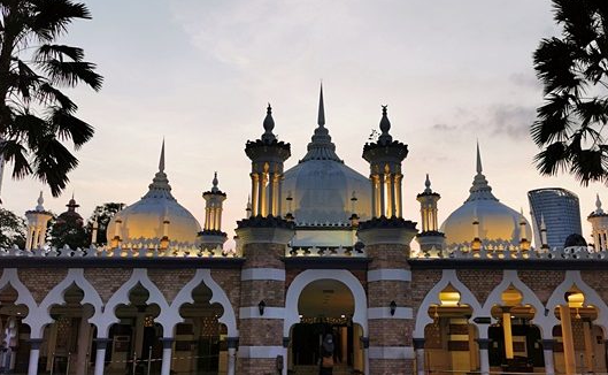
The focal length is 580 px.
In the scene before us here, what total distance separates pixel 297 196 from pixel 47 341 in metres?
14.3

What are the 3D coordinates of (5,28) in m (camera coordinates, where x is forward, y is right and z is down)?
(12.54, -6.37, -3.39)

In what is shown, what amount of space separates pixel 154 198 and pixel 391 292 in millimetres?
17677

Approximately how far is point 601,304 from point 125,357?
21962 millimetres

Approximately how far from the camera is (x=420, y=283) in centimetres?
1839

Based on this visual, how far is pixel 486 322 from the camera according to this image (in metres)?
18.0

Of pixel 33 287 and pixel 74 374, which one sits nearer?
pixel 33 287

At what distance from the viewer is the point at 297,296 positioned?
18.2 metres

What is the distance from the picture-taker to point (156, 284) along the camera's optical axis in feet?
60.3

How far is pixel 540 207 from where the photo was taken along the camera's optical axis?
75.6 meters

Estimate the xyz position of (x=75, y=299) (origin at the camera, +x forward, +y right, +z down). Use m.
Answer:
(23.86, -9.32, 4.57)

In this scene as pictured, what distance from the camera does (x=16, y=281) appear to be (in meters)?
18.3

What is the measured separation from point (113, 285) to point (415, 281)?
9.54 meters

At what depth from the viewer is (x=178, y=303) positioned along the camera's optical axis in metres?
18.2

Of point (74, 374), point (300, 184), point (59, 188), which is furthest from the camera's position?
point (300, 184)

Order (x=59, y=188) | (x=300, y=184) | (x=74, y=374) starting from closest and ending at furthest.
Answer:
(x=59, y=188) → (x=74, y=374) → (x=300, y=184)

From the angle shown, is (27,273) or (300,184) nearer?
(27,273)

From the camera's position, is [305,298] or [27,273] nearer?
[27,273]

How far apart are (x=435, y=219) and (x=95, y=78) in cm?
2046

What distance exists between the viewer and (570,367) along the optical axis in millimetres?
20277

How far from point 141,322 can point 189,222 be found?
6833 millimetres

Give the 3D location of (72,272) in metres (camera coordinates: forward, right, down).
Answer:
(18.35, -7.24, 2.65)

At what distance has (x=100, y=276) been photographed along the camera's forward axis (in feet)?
60.3
